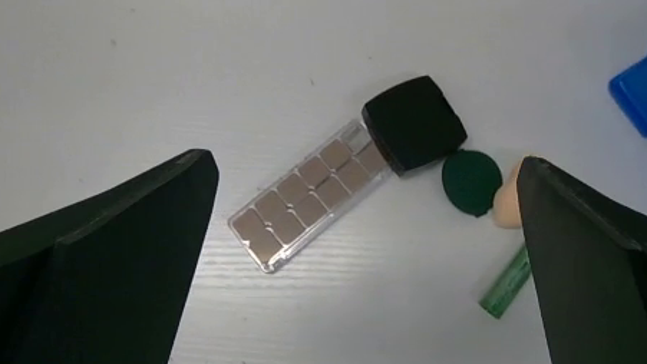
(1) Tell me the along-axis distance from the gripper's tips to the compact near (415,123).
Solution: 0.181 m
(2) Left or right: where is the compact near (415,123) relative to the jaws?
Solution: Right
